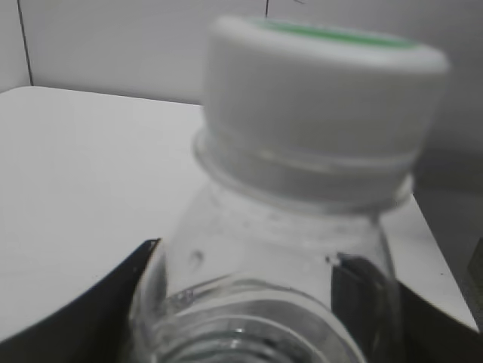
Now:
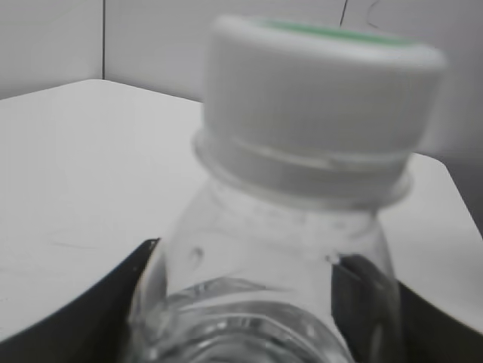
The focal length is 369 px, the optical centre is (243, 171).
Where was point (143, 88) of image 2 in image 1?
[77, 90]
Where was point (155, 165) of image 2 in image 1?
[96, 172]
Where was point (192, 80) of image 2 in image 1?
[128, 75]
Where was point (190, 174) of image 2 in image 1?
[134, 176]
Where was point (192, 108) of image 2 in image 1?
[133, 104]
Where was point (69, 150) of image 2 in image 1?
[1, 170]
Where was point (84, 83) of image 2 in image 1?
[13, 92]
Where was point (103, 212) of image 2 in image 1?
[42, 232]
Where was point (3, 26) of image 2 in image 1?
out of view
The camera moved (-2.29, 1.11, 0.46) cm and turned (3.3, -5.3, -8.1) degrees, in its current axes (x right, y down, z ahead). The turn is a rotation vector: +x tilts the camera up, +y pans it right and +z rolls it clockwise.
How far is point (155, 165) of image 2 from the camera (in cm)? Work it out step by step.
Same point in image 1: (96, 172)
Lens distortion: small
With the camera's turn undone = (96, 172) rotated by (-3.3, 5.3, 8.1) degrees = (134, 175)
Shift in x = 134 − 155 = -21 px
Pixels from centre = 134 − 243 = -109 px
Depth = (focal length × move right − pixels from centre × move ahead) ÷ shift = (369 × (-2.29) − (-109) × 0.46) ÷ (-21) = (-845.01 − (-50.14)) ÷ (-21) = -794.87 ÷ (-21) = 37.9 cm
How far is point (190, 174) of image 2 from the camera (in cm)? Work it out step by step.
Same point in image 1: (134, 176)
Lens distortion: small
With the camera's turn undone = (134, 176) rotated by (-3.3, 5.3, 8.1) degrees = (169, 184)
Shift in x = 169 − 190 = -21 px
Pixels from centre = 169 − 243 = -74 px
Depth = (focal length × move right − pixels from centre × move ahead) ÷ shift = (369 × (-2.29) − (-74) × 0.46) ÷ (-21) = (-845.01 − (-34.04)) ÷ (-21) = -810.97 ÷ (-21) = 38.6 cm
